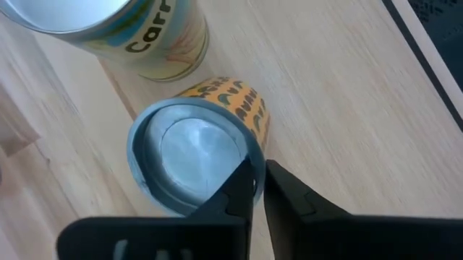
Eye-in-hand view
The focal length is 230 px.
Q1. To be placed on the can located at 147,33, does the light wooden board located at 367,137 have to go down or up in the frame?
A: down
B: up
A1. B: up

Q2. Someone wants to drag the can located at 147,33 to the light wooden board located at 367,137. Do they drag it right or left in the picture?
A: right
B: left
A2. A: right

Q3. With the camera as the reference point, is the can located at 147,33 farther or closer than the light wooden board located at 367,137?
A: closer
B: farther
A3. A: closer

